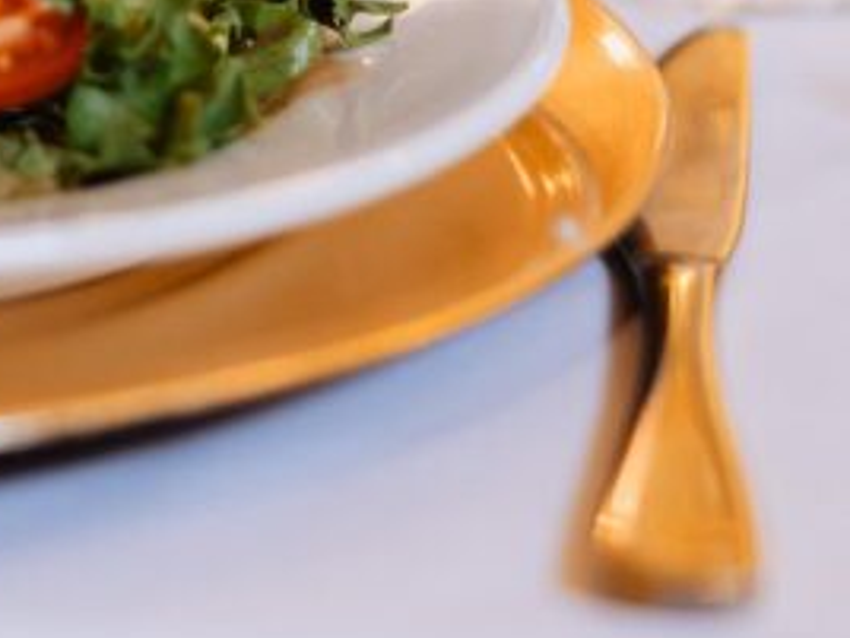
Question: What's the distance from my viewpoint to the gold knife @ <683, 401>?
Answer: Along the camera's viewing axis, the gold knife @ <683, 401> is 66.2 cm out.

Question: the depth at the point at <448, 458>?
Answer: Along the camera's viewing axis, the point at <448, 458> is 65.6 cm out.

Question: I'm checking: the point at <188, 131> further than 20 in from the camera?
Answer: yes

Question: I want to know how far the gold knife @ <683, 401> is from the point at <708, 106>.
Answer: From the gold knife @ <683, 401> to the point at <708, 106> it is 8.8 cm.

